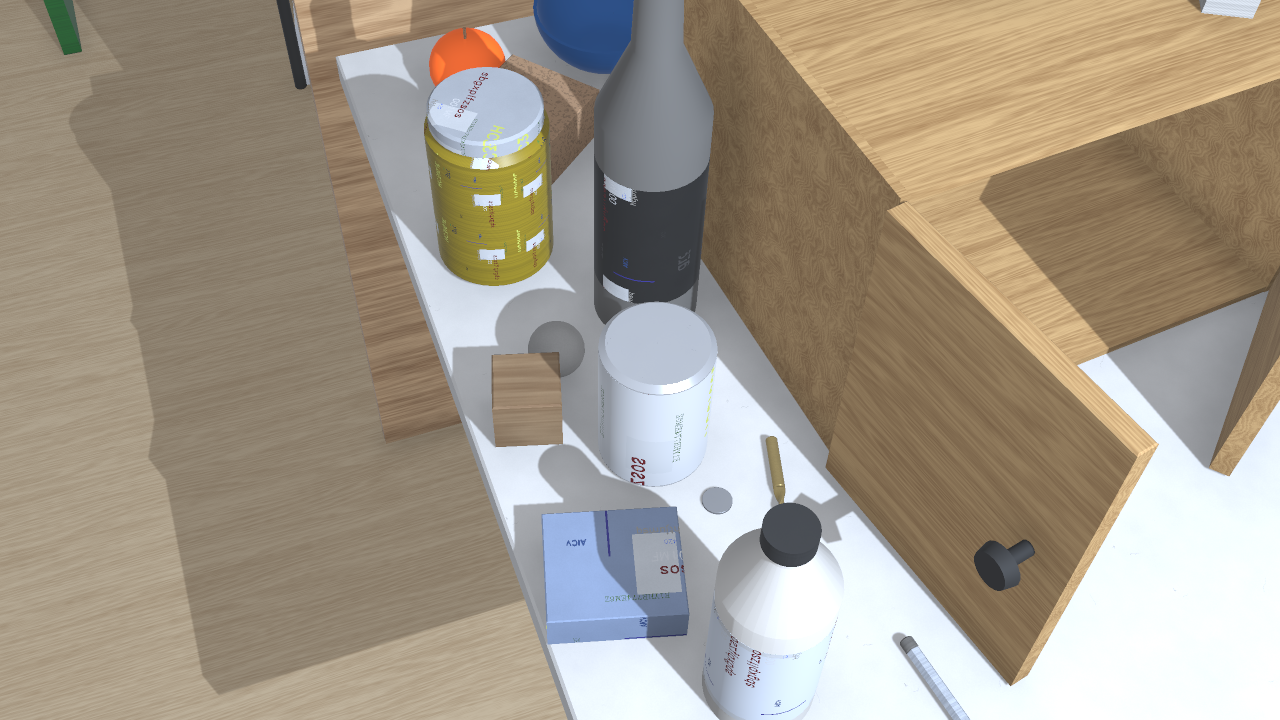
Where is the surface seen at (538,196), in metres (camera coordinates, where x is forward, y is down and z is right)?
(0.963, -0.115, -0.071)

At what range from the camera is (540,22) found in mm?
1137

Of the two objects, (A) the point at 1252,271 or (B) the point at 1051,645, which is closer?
(B) the point at 1051,645

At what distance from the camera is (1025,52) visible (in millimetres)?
812

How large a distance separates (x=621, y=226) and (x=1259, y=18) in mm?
415

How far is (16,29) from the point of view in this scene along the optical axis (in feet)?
8.115

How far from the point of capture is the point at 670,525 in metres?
0.859

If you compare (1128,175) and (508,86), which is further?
(1128,175)

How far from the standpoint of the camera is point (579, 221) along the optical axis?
1.061m

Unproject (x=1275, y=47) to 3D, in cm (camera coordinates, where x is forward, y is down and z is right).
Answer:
(82.1, -18.8, 38.1)

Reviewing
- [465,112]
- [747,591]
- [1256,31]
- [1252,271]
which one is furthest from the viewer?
[1252,271]

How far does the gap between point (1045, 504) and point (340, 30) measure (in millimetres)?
938

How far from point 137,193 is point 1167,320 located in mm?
1732

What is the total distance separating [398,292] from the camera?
1.707m

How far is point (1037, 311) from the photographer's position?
1.008 metres

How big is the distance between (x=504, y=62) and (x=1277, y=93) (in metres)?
0.578

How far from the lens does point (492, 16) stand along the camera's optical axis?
1.438 meters
